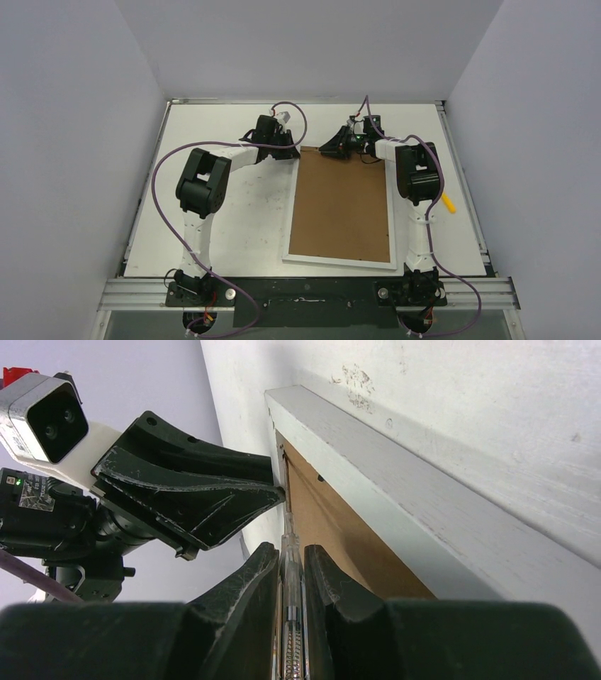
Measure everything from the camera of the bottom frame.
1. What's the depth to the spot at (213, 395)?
25.6 inches.
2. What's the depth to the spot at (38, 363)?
22.3 inches.
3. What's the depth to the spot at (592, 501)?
2.6 inches.
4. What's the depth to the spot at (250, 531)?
25.9 inches.
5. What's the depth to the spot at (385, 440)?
4.9 inches.
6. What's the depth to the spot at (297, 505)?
8.3 inches.
